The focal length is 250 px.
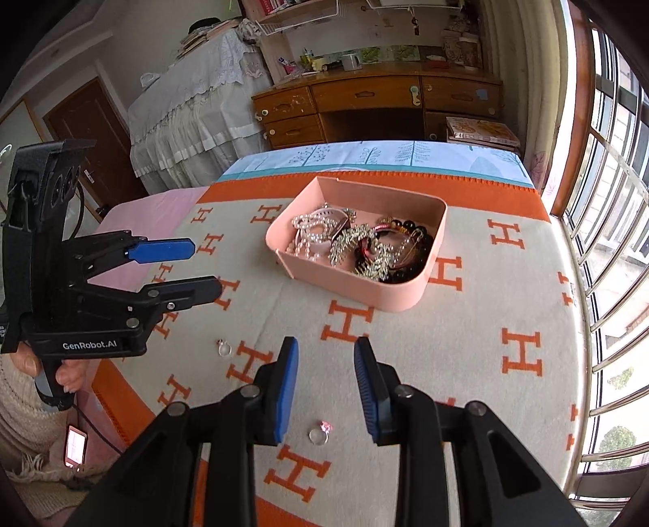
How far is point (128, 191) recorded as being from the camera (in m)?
1.91

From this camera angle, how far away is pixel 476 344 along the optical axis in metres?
0.19

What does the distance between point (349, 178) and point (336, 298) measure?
223 millimetres

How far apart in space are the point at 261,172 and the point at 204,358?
15.73 inches

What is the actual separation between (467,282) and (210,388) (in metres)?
0.29

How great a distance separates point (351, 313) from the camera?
240 millimetres

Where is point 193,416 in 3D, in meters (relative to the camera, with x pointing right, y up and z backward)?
(-0.044, -0.046, -0.065)

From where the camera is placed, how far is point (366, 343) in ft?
0.36

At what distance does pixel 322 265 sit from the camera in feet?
0.74

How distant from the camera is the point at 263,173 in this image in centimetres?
48.0

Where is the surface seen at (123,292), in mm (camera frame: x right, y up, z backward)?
(-114, -8, -105)

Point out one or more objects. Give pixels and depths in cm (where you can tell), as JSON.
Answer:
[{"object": "pink stone", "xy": [321, 434], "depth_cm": 17.9}, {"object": "blanket", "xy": [487, 307], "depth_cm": 20.2}, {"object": "red-stone ring", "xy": [224, 348]}, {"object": "pink box", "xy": [405, 296], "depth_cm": 20.5}]

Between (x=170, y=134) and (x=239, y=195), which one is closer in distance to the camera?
(x=239, y=195)

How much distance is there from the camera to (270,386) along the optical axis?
0.08 meters

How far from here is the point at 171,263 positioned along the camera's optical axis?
0.38 meters

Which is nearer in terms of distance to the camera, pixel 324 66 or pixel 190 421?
pixel 190 421

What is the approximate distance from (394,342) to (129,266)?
93.0 centimetres
